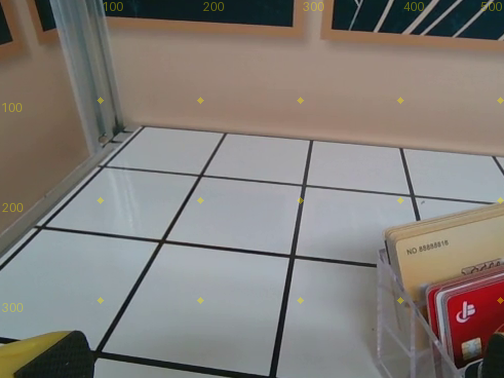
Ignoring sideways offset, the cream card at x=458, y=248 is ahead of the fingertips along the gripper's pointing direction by 10.7cm.
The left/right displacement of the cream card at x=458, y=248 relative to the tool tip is 8.8cm to the right.
